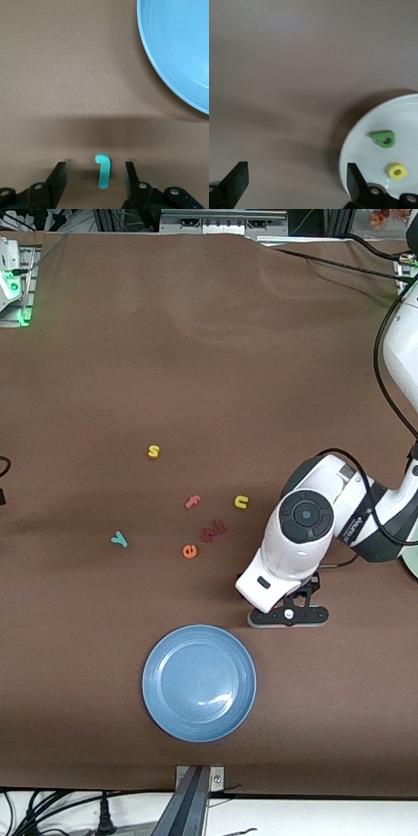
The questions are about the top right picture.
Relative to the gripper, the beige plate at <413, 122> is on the right.
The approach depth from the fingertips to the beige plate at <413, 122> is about 7.4 centimetres.
